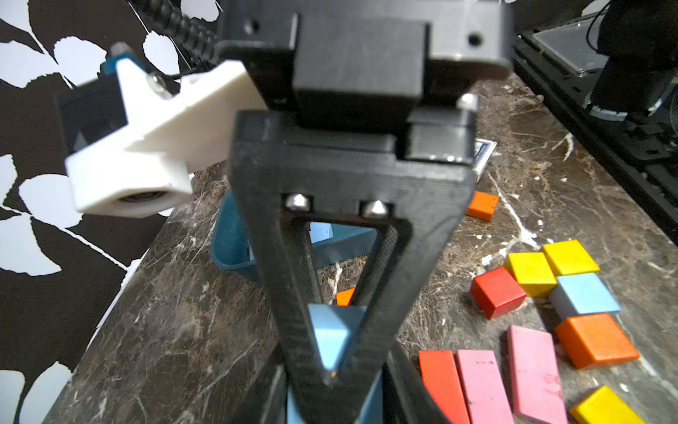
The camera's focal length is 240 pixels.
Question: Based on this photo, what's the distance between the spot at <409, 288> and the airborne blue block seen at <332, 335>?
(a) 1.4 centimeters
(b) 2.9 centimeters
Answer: (b)

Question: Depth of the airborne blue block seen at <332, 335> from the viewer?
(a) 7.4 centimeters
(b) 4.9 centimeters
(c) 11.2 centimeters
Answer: (a)

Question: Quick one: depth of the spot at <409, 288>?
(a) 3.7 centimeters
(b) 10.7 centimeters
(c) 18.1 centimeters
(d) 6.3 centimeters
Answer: (d)

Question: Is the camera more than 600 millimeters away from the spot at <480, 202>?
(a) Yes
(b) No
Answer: (b)

